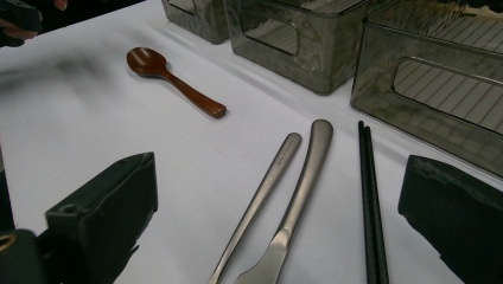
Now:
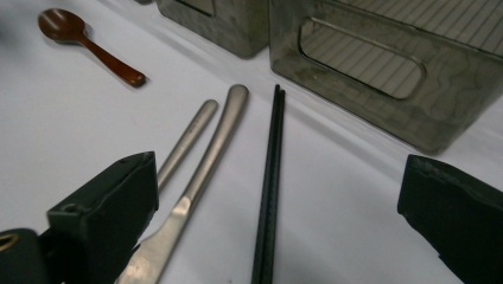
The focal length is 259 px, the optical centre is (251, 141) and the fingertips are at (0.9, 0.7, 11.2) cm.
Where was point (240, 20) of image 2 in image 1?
[323, 59]
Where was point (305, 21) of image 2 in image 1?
[403, 61]
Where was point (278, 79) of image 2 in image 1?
[359, 116]
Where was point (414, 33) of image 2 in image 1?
out of view
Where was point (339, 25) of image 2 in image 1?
[447, 64]
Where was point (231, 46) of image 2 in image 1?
[309, 83]
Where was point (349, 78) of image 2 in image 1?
[448, 116]
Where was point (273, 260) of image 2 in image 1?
out of view
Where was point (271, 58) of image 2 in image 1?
[352, 95]
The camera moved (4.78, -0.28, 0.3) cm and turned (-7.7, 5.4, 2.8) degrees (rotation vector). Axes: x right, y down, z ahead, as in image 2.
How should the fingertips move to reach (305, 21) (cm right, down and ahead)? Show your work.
Match in image 1: (403, 61)
Lens distortion: small
Without the rotation = (403, 61) rotated by (7.7, -5.4, -2.8) degrees = (374, 19)
Shift in x = 374 - 305 = 69 px
Pixels from centre = 374 - 251 = 123 px
Depth = (focal length × move right - pixels from centre × move ahead) / shift = (259 × 4.78 - 123 × 0.3) / 69 = (1238.02 - 36.9) / 69 = 1201.12 / 69 = 17.4 cm
Right of the camera ≈ 3.7 cm
Down from the camera ≈ -8.2 cm
Offset = (right, down, depth) - fingertips = (3.7, -8.2, 17.4) - (0.9, 0.7, 11.2) = (2.8, -8.9, 6.2) cm
Between the fingers? no
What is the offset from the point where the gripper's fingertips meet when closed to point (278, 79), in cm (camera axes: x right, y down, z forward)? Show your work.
Match in image 1: (359, 116)
Lens distortion: small
Without the rotation = (359, 116) rotated by (7.7, -5.4, -2.8) degrees = (331, 77)
Shift in x = 331 - 278 = 53 px
Pixels from centre = 331 - 251 = 80 px
Depth = (focal length × move right - pixels from centre × move ahead) / shift = (259 × 4.78 - 80 × 0.3) / 53 = (1238.02 - 24) / 53 = 1214.02 / 53 = 22.9 cm
Right of the camera = (x - centre x) × depth / focal length = (278 - 251) × 22.9 / 259 = 2.4 cm
Down from the camera = (y - centre y) × depth / focal length = (79 - 141) × 22.9 / 259 = -5.5 cm
Offset = (right, down, depth) - fingertips = (2.4, -5.5, 22.9) - (0.9, 0.7, 11.2) = (1.5, -6.2, 11.7) cm
Between the fingers? no
